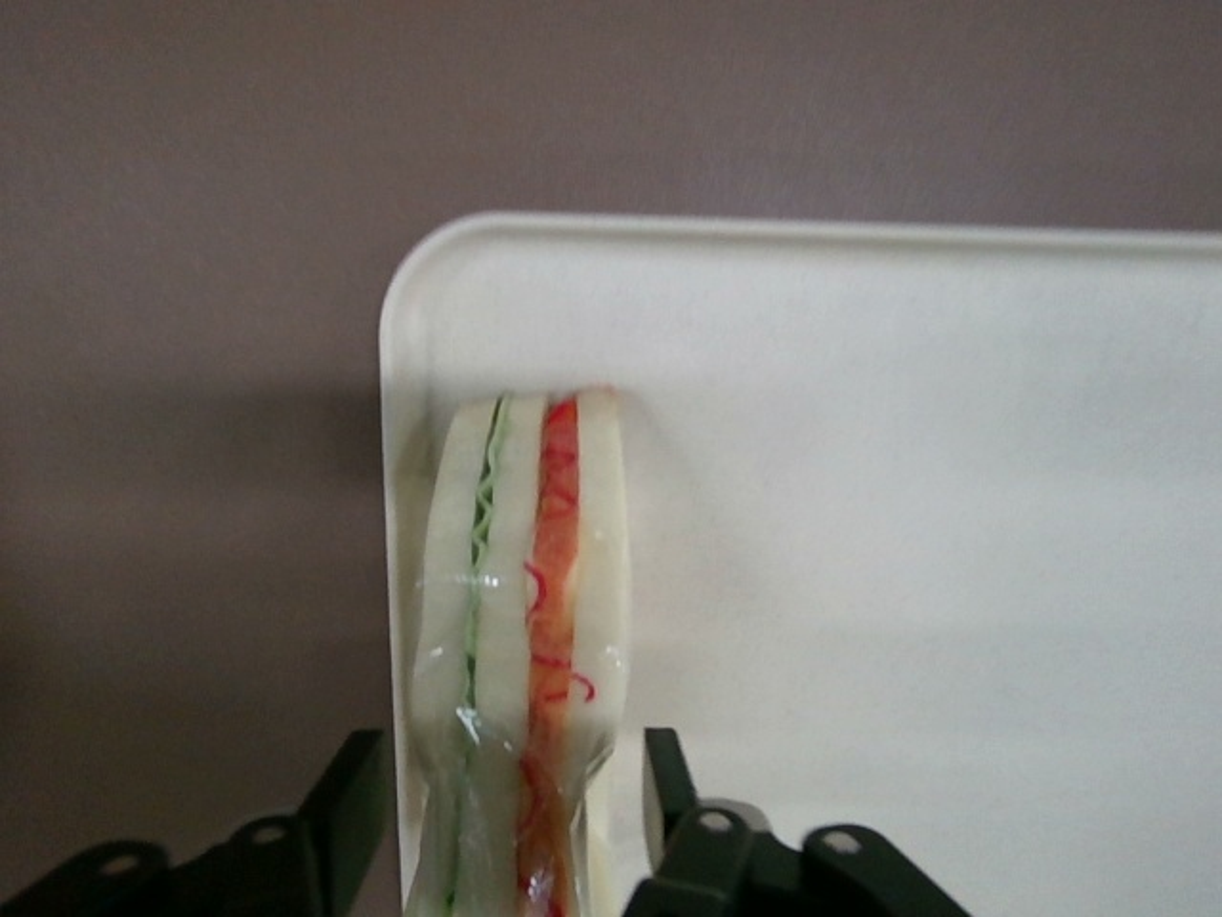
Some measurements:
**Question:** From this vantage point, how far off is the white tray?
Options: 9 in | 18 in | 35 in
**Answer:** 9 in

